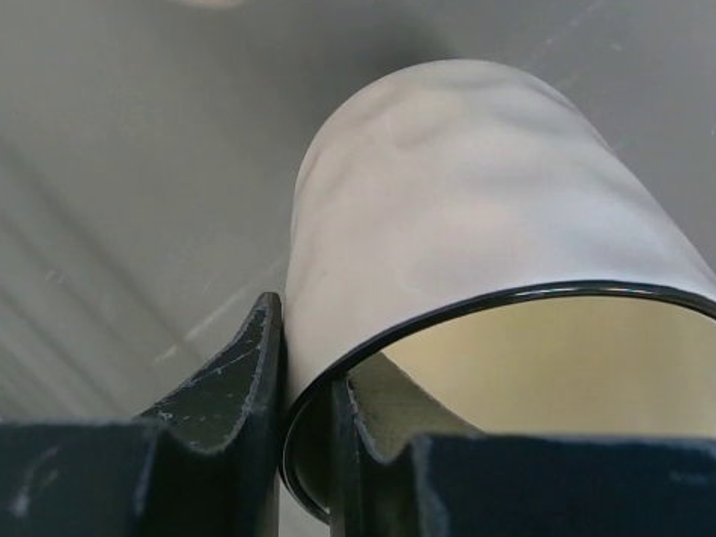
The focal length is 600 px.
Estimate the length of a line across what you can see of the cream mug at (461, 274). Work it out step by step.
Real size ≈ 7.4 cm
Endpoints: (285, 305), (683, 236)
Size in pixels = √((683 - 285)² + (305 - 236)²) = 404 px
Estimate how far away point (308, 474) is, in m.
0.105
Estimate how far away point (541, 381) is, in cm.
14.3
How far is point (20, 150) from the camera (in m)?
0.232
